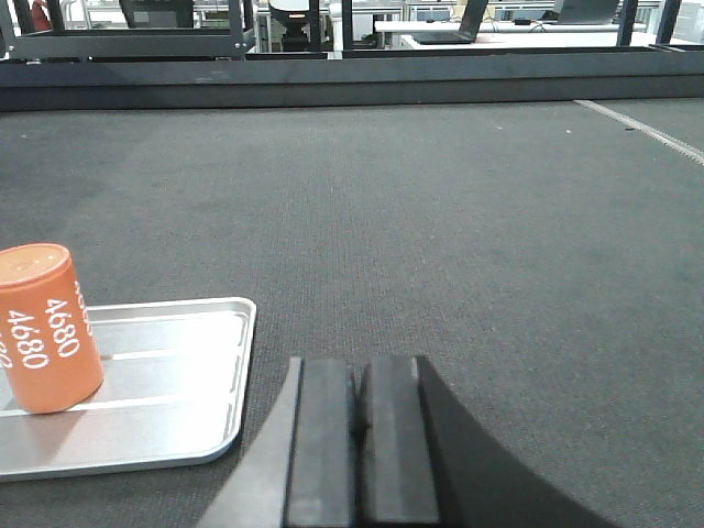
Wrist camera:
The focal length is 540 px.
> For this image, determine the depth of the point at x=200, y=242.
48.7 cm.
> For this image, determine the depth of the point at x=146, y=384.
31.3 cm.
> For this image, determine the depth of the point at x=177, y=69.
92.8 cm.
> For this image, determine the depth of the point at x=662, y=479.
25.7 cm.
> For this image, determine the depth of the point at x=359, y=209.
55.3 cm.
> For this image, determine the depth of the point at x=171, y=480.
25.8 cm.
> Could you tell me how far apart the point at x=662, y=479 and the point at x=177, y=69 really are?
90.0 cm.
